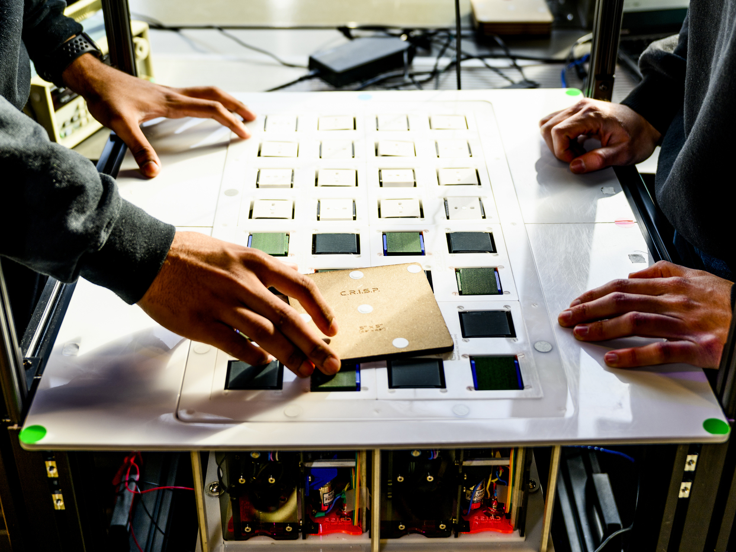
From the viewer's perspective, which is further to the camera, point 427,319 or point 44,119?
point 44,119

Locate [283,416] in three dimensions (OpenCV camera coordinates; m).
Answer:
(-0.08, 0.14, 0.69)

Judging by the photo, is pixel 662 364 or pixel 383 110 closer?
pixel 662 364

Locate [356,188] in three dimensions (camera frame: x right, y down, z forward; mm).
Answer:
(-18, -132, 1037)

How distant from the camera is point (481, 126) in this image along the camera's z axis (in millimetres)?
1200

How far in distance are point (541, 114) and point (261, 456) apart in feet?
2.65

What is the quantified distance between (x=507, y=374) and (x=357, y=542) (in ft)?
0.91

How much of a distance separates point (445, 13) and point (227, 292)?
1615 mm

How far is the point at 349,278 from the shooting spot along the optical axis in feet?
2.81

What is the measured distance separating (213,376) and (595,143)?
0.76 meters

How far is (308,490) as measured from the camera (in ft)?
2.65

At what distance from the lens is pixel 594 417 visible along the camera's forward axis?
0.68 m

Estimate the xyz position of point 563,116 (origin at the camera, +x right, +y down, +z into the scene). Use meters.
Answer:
(0.32, -0.26, 1.14)

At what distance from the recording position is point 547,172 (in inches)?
42.7

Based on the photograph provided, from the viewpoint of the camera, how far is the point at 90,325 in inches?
31.5

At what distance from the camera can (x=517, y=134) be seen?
118cm

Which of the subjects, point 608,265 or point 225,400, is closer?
point 225,400

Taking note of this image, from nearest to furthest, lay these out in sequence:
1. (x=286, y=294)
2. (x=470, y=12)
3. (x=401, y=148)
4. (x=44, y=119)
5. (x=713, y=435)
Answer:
(x=713, y=435)
(x=286, y=294)
(x=401, y=148)
(x=44, y=119)
(x=470, y=12)

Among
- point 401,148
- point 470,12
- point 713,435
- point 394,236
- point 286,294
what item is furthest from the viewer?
point 470,12

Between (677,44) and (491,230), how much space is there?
54 centimetres

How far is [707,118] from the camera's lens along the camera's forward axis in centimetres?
80

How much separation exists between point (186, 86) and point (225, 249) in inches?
44.5

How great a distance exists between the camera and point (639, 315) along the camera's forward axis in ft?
2.48
